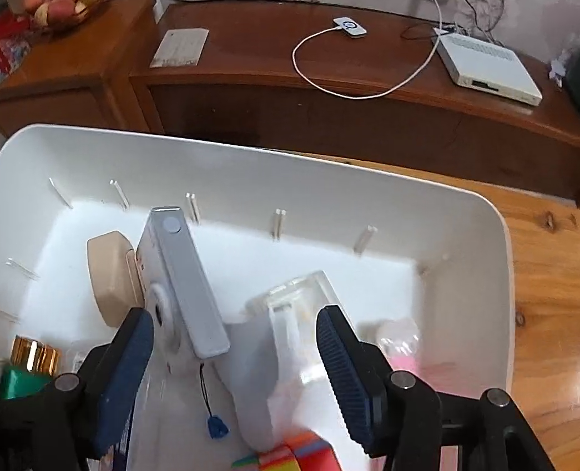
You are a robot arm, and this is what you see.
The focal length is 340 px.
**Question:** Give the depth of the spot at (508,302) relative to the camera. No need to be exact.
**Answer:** Roughly 14 cm.

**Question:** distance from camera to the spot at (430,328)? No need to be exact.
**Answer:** Looks like 21 cm.

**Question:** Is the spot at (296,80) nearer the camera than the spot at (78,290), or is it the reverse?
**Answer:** The spot at (78,290) is nearer.

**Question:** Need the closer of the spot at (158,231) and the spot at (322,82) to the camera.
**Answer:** It looks like the spot at (158,231) is nearer.

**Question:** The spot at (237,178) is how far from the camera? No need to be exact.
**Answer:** Estimated at 19 cm.

